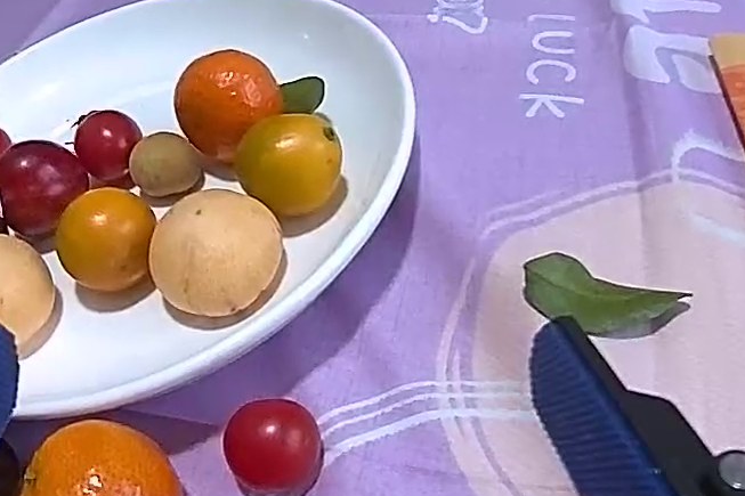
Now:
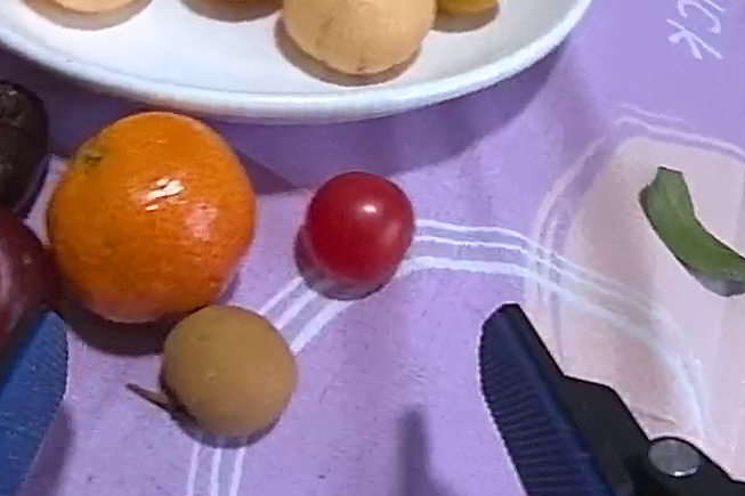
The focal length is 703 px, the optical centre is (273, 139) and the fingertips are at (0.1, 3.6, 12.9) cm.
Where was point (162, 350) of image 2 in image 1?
out of view
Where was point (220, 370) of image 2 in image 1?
out of view
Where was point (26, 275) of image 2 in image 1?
out of view
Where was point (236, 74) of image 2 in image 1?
[140, 357]
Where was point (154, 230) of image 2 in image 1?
out of view
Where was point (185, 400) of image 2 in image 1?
out of view
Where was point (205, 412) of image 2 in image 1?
out of view
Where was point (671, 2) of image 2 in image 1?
[520, 75]
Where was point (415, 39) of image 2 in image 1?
[271, 259]
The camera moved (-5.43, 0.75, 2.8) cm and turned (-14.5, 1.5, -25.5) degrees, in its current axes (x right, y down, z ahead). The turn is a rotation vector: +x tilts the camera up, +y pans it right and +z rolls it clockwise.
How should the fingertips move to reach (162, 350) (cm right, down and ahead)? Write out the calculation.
Match in image 1: out of view, so can't triangulate
Depth by eye ≈ 14.7 cm
Right of the camera ≈ -2.4 cm
Down from the camera ≈ 4.6 cm
Offset = (right, down, depth) − fingertips = (-2.4, 4.6, 14.7) − (0.1, 3.6, 12.9) = (-2.5, 1.0, 1.8) cm
Would closing now pinch that exact spot? maybe
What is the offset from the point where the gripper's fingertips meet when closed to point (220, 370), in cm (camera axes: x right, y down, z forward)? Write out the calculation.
Match in image 1: out of view, so can't triangulate
Depth by eye ≈ 13.9 cm
Right of the camera ≈ -1.1 cm
Down from the camera ≈ 4.8 cm
Offset = (right, down, depth) − fingertips = (-1.1, 4.8, 13.9) − (0.1, 3.6, 12.9) = (-1.2, 1.2, 1.0) cm
Would closing now pinch that exact spot? maybe
